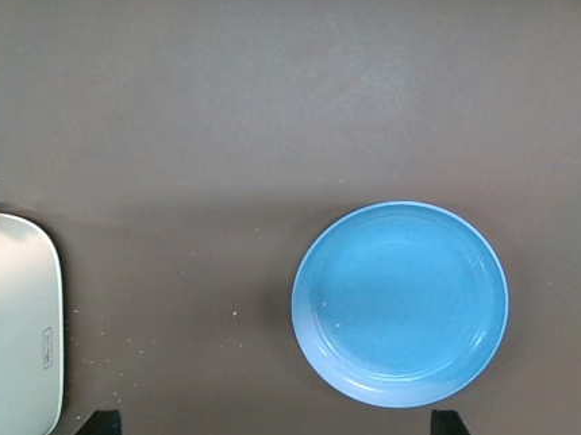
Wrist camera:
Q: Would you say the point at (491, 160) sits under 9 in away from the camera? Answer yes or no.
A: No.
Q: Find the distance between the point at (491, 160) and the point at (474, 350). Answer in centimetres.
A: It's about 17.9 cm.
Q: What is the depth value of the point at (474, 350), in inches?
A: Looks like 19.1 in.
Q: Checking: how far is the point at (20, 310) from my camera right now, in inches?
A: The point at (20, 310) sits about 17.2 in away.
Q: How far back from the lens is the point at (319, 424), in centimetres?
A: Looks like 52.4 cm.
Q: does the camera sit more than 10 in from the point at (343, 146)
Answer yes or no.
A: Yes.
